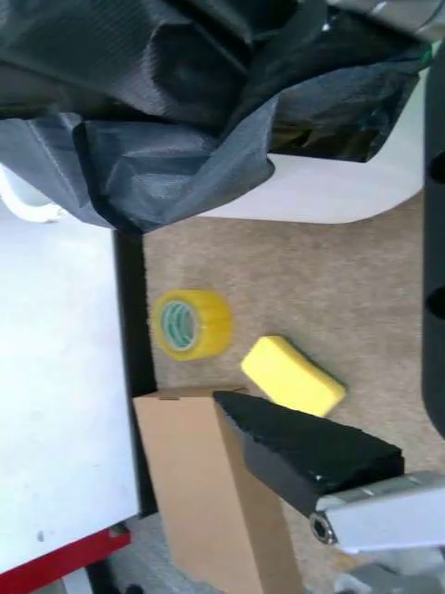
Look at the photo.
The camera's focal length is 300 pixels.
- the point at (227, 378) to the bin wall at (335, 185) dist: 13.6 in
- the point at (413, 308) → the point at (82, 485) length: 21.1 in
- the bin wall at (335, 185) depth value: 9.8 in
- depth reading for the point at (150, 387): 24.4 in
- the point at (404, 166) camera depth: 10.3 in
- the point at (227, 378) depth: 19.7 in
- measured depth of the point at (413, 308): 12.9 in
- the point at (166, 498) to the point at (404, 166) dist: 22.5 in
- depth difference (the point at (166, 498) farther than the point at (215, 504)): 2.9 in
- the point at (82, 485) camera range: 21.7 in
